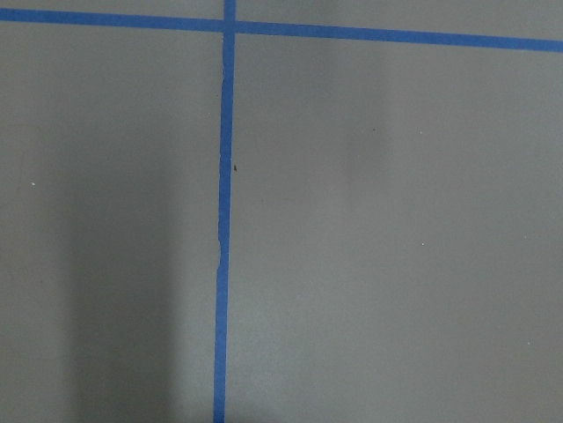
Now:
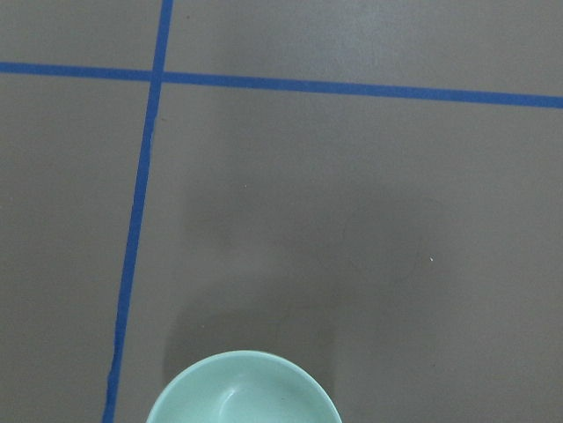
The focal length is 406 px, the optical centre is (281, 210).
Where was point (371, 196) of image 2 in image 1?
out of view
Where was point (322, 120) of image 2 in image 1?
out of view
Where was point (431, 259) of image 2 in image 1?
[33, 171]
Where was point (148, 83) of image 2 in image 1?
out of view
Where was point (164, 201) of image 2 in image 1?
out of view
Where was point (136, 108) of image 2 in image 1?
out of view
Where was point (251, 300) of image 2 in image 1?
out of view
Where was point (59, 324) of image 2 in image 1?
out of view
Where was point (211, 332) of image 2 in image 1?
out of view
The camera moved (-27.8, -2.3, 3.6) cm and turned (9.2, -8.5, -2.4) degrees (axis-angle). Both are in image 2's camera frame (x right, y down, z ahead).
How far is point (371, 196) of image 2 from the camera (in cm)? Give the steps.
Match in image 1: out of view, so can't triangulate
Depth by eye ≈ 34.3 cm
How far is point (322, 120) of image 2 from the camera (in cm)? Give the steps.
Match in image 1: out of view, so can't triangulate
Depth by eye ≈ 35.3 cm
